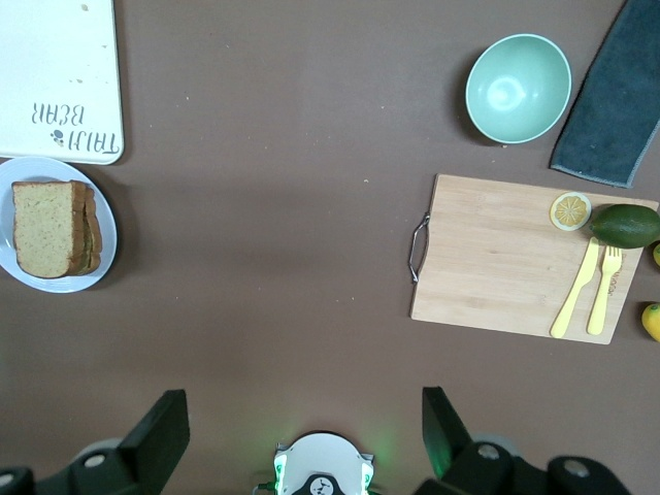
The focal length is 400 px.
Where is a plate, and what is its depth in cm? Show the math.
Position in the image: (37, 169)
Opposite edges: (58, 161), (58, 292)
Size in the image = 292 − 161 = 131 px
Actual size ≈ 21.8 cm
Distance = focal length × actual size ÷ size in the image = 400 × 21.8 ÷ 131 = 66.6 cm
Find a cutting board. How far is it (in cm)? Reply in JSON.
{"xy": [498, 270], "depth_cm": 62.6}
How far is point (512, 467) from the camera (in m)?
0.10
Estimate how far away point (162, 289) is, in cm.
68.1
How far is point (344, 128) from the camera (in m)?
0.59
